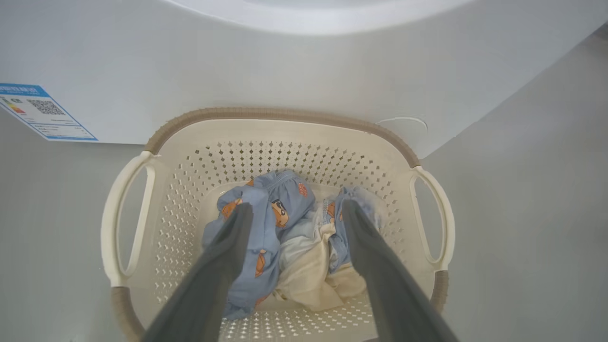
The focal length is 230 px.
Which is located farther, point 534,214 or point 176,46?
point 534,214

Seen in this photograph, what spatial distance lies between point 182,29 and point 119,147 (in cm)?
26.2

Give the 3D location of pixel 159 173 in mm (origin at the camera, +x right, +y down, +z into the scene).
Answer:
(-143, -11, 225)

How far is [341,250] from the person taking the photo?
26.3 cm

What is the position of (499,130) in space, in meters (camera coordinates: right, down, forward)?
(0.462, -0.128, 0.541)

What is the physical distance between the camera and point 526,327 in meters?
0.371

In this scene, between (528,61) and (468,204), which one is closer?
(528,61)

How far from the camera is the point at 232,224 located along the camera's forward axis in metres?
0.094

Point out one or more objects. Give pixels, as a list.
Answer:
- blue label sticker (43,111)

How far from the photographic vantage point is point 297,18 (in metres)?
0.184

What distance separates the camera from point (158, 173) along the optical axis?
225 mm

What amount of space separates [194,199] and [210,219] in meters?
0.048

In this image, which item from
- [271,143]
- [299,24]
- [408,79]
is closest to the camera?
[299,24]

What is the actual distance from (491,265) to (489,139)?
0.287 metres

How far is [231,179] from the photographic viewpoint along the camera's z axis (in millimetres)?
348

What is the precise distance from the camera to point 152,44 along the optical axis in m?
0.188

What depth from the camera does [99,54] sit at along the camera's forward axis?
7.51 inches

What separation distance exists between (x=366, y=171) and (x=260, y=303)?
0.744 feet
